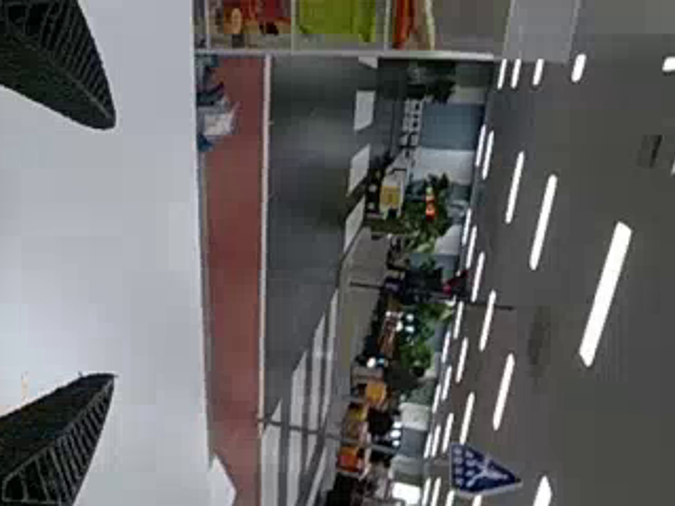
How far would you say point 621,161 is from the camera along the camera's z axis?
421.8 centimetres

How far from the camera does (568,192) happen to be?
18.152ft

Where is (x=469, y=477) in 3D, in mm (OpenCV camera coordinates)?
(896, 1543, 3204)

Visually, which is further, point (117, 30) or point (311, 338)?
point (311, 338)

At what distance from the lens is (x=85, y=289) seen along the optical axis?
37.9 cm

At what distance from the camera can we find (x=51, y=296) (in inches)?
13.40

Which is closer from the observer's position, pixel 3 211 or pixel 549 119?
pixel 3 211

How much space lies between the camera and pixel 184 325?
1.854 feet

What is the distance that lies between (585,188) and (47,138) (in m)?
5.533

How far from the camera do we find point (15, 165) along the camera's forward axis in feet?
0.958

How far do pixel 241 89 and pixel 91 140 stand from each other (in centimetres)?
242.8

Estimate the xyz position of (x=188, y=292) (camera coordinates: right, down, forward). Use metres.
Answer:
(-0.188, 0.049, 0.562)

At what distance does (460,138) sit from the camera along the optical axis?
12.773 metres

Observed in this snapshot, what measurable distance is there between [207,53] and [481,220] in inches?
420.76

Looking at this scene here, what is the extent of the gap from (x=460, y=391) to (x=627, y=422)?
6.612 meters

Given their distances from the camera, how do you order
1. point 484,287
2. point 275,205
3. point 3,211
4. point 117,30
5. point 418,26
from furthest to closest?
point 484,287 → point 275,205 → point 418,26 → point 117,30 → point 3,211

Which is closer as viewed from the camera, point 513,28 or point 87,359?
point 87,359

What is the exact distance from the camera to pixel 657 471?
10.178 ft

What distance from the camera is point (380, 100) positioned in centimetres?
853.9

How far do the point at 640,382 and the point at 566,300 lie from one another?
179.1 cm

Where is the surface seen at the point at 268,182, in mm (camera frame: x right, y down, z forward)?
(-503, -513, 3288)

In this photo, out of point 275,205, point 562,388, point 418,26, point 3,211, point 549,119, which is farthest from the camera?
point 549,119

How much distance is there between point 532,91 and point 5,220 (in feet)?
29.718
